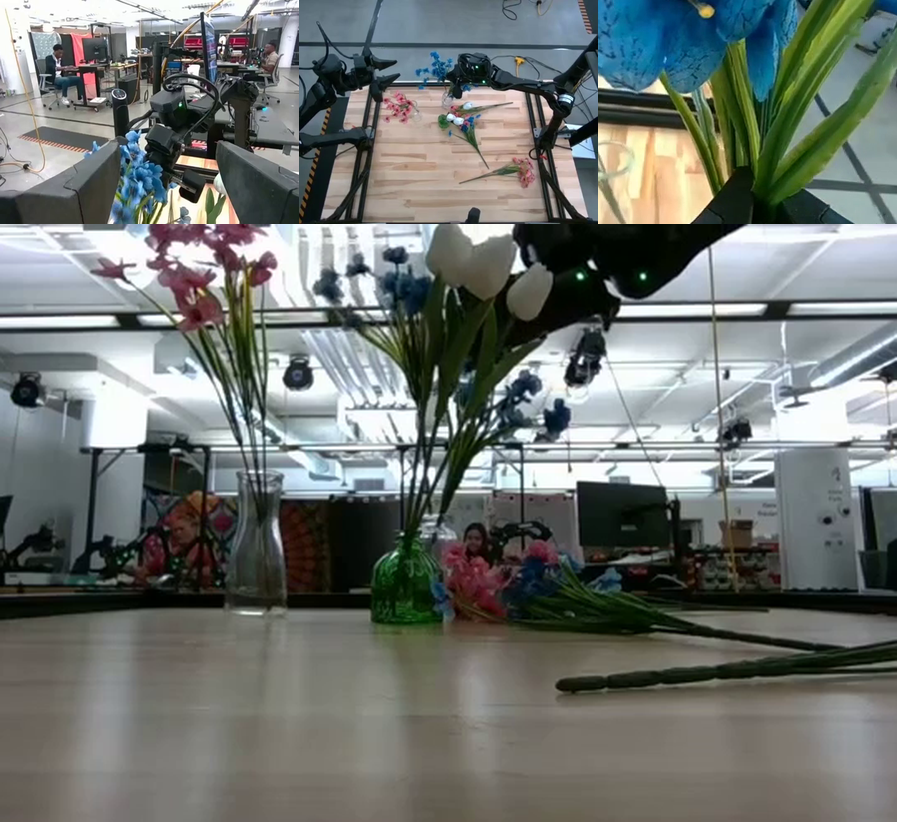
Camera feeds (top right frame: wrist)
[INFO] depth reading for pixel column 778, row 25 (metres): 0.078
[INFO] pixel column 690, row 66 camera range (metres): 0.076
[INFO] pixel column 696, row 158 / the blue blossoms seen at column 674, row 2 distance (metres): 0.452
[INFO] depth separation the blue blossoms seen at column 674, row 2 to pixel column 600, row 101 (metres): 0.466
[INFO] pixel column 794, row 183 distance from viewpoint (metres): 0.084
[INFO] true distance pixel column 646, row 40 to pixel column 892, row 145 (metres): 2.427
